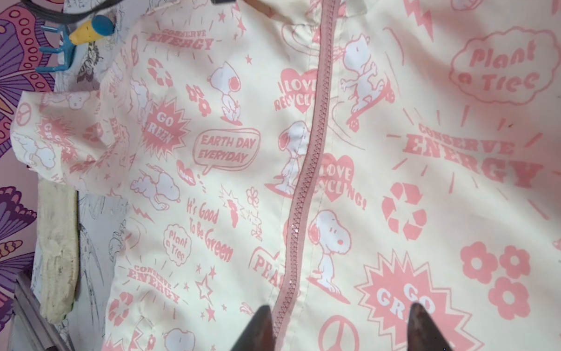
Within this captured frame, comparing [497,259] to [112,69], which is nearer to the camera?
[497,259]

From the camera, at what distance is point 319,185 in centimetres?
22.1

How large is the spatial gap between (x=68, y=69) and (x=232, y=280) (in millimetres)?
486

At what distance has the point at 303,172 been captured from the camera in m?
0.230

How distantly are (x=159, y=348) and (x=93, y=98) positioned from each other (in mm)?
320

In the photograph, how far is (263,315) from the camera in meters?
0.095

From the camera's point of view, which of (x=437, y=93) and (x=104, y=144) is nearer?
(x=437, y=93)

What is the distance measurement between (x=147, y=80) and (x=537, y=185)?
0.353 meters

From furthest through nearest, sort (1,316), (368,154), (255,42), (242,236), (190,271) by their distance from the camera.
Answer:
(1,316) → (190,271) → (242,236) → (255,42) → (368,154)

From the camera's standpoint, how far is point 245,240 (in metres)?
0.277

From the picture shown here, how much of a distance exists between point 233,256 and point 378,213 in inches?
5.74

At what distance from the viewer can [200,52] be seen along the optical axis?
0.300 meters

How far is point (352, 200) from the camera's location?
20.3 cm

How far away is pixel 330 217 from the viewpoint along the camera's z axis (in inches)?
8.44

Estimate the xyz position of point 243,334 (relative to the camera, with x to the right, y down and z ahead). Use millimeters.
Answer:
(-8, 38, 88)

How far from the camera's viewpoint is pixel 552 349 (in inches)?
4.71

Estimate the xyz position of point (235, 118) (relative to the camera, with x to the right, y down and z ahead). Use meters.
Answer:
(-0.037, -0.047, 0.283)

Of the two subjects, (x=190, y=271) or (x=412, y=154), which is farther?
(x=190, y=271)

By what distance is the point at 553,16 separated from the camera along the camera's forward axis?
112mm

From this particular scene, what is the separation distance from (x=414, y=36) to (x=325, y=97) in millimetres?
78

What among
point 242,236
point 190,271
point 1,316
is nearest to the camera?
point 242,236

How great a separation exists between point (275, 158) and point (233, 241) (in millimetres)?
83

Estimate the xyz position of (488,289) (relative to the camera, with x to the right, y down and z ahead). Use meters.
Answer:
(0.099, 0.051, 0.138)
